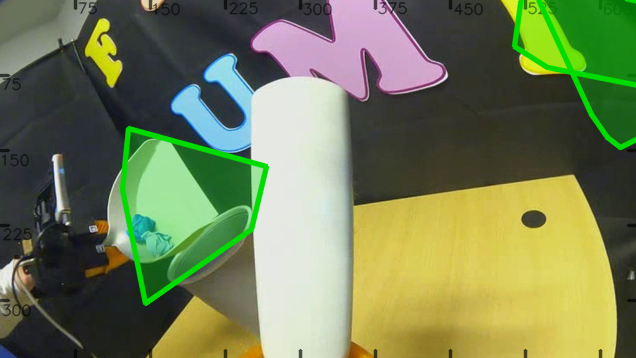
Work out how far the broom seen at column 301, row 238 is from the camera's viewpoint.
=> approximately 8.6 centimetres
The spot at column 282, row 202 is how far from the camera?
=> approximately 8.9 centimetres
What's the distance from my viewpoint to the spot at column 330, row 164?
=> approximately 9.3 centimetres
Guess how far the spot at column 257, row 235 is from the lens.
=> approximately 9.3 centimetres
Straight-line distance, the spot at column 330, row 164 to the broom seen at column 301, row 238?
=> approximately 3.1 centimetres
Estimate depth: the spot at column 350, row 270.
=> approximately 9.2 centimetres
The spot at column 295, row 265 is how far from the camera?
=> approximately 8.5 centimetres
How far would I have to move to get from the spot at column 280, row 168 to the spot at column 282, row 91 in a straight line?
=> approximately 3.6 centimetres
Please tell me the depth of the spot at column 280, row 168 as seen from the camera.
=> approximately 9.1 centimetres
